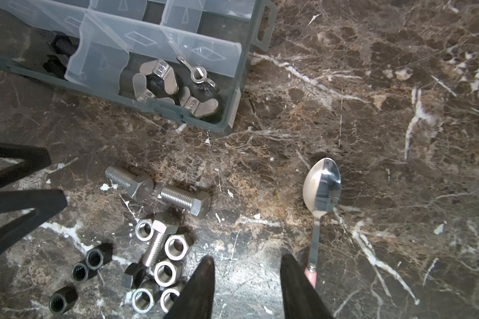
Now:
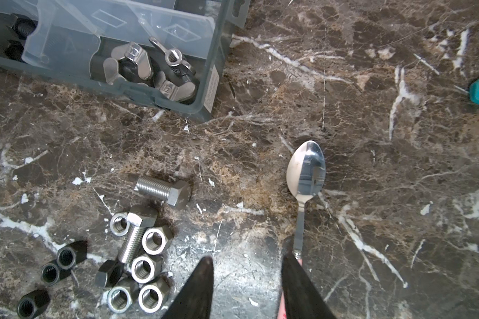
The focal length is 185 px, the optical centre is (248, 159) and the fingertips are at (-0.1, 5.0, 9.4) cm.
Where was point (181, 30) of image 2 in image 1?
[208, 51]
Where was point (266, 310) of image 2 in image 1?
[280, 318]
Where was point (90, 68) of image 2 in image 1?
[119, 81]
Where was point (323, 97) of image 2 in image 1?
[340, 115]
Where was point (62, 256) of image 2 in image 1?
[91, 257]
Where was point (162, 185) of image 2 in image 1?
[185, 195]
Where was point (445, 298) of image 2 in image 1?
[457, 317]
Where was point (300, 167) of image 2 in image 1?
[317, 184]
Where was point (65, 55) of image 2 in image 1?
[100, 71]
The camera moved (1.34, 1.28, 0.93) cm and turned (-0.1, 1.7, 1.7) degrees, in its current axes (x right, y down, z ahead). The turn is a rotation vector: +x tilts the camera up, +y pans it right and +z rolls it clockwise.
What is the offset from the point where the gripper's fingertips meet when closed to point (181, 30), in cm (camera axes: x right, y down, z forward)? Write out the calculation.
Same point in image 1: (208, 51)
Lens distortion: small
Corrected for the turn = (208, 51) rotated by (0.1, -1.7, -1.7) degrees = (199, 51)
Disparity in y = 51 - 30 = 21 px
Pixels from centre = 51 - 159 = -108 px
Depth = (focal length * move down - pixels from centre * move ahead) / disparity = (185 * 1.28 - (-108) * 0.93) / 21 = (236.8 - (-100.44)) / 21 = 337.24 / 21 = 16.1 cm
Right of the camera ≈ -5.8 cm
Down from the camera ≈ -10.6 cm
Offset = (right, down, depth) - fingertips = (-5.8, -10.6, 16.1) - (-0.1, 5.0, 9.4) = (-5.7, -15.6, 6.7) cm
Is that point where the fingertips would close? no
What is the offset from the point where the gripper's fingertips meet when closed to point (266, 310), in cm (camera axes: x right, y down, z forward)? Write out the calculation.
Same point in image 1: (280, 318)
Lens distortion: small
Corrected for the turn = (280, 318) rotated by (0.1, -1.7, -1.7) degrees = (279, 316)
Disparity in x = 279 - 266 = 13 px
Pixels from centre = 279 - 248 = 31 px
Depth = (focal length * move right - pixels from centre * move ahead) / disparity = (185 * 1.34 - 31 * 0.93) / 13 = (247.9 - 28.83) / 13 = 219.07 / 13 = 16.9 cm
Right of the camera ≈ 1.7 cm
Down from the camera ≈ 12.9 cm
Offset = (right, down, depth) - fingertips = (1.7, 12.9, 16.9) - (-0.1, 5.0, 9.4) = (1.8, 7.9, 7.5) cm
Is that point where the fingertips would close? no
